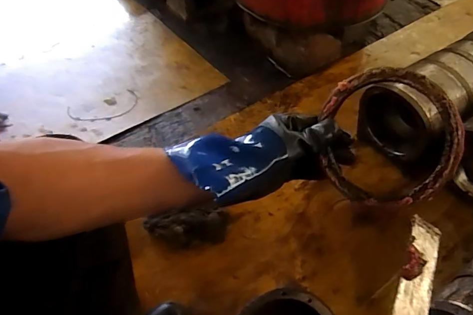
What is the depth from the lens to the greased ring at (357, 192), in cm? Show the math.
Edges: (318, 118), (461, 118)
True size parallel to the image plane ≈ 16.1 cm
Apparent size = 461 - 318 = 143 px
Focal length ≈ 390 px
Depth = focal length · true size / apparent size = 390 · 16.1 / 143 = 43.9 cm
